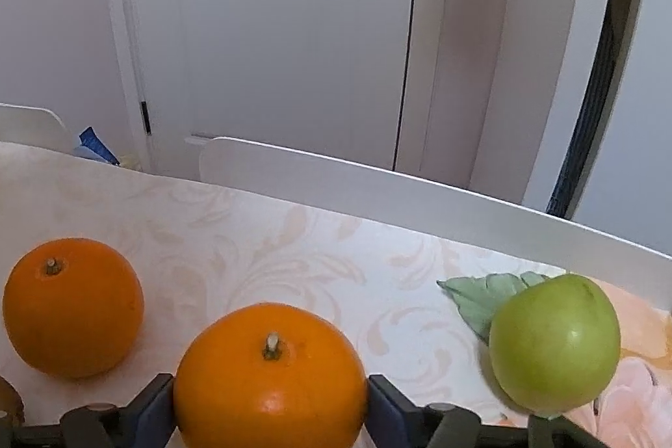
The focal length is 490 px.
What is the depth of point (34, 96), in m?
1.05
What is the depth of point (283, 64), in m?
1.11
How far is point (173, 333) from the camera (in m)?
0.20
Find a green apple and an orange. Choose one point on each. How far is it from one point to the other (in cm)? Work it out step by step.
Green apple: pixel (554, 340), depth ~ 14.3 cm
Orange: pixel (269, 387), depth ~ 11.4 cm
Difference in the image plane ~ 9.7 cm
Depth difference = 14.3 - 11.4 = 2.9 cm
Straight-line distance = sqrt(difference in the image plane**2 + depth difference**2) = sqrt(9.7**2 + 2.9**2) = 10.1 cm
